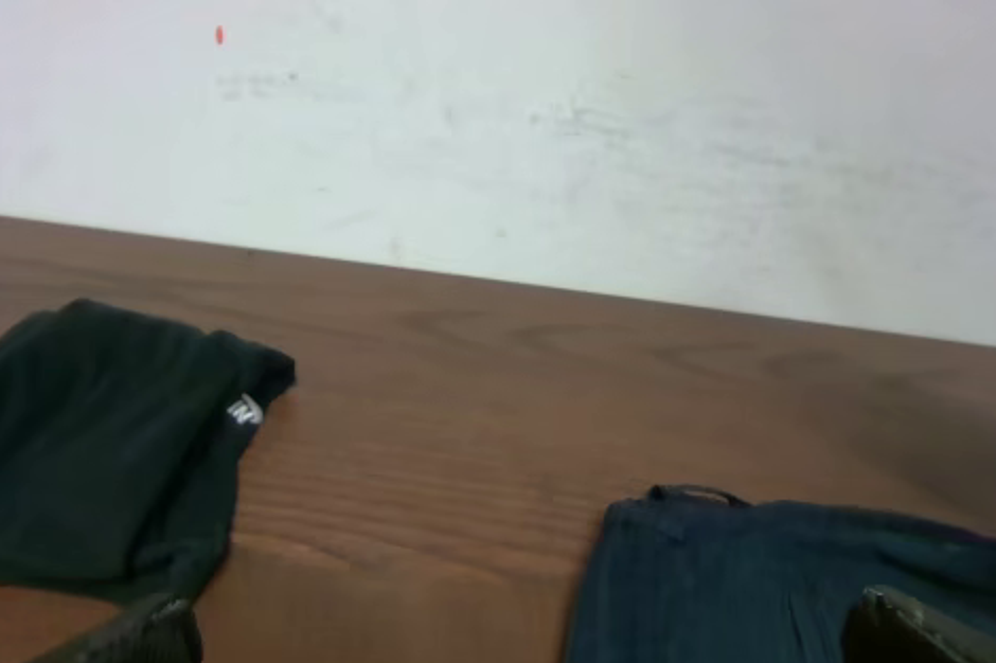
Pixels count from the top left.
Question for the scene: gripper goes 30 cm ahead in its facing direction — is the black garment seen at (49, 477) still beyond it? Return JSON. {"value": false}
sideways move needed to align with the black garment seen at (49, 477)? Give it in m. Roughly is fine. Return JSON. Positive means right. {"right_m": -0.21}
